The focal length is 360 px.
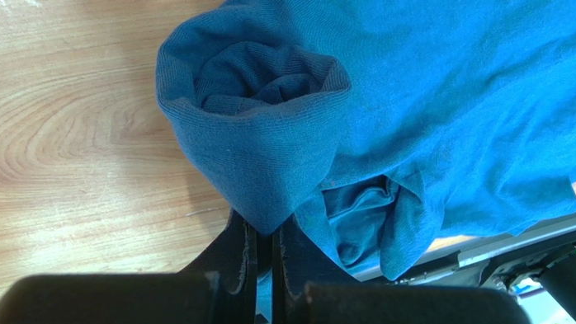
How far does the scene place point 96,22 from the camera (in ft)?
0.34

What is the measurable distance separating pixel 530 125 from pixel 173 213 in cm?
20.1

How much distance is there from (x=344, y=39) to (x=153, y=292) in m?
0.12

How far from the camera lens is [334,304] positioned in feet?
0.10

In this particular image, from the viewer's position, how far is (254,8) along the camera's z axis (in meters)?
0.11

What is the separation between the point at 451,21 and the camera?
0.15 meters

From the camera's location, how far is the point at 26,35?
0.10 metres

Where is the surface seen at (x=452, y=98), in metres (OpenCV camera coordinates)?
(0.078, -0.030, 0.173)

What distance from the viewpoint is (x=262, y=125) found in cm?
9.9

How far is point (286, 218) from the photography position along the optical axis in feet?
0.37

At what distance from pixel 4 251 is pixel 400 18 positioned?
19.3cm

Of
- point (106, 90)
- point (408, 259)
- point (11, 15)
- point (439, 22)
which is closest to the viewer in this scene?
point (11, 15)

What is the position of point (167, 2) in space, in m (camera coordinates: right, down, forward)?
(-0.037, -0.049, 0.107)

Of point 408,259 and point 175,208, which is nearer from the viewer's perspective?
point 175,208

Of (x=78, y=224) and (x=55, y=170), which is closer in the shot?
(x=55, y=170)

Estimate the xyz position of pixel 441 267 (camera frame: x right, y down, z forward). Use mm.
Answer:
(143, 99, 339)

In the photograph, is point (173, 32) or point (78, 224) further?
point (78, 224)

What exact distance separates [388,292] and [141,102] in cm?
11.7

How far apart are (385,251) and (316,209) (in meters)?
0.07

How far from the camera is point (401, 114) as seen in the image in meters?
0.17

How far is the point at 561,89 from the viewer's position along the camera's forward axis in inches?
7.80

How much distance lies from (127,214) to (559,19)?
0.700 ft

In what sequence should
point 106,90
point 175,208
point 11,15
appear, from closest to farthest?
point 11,15
point 106,90
point 175,208
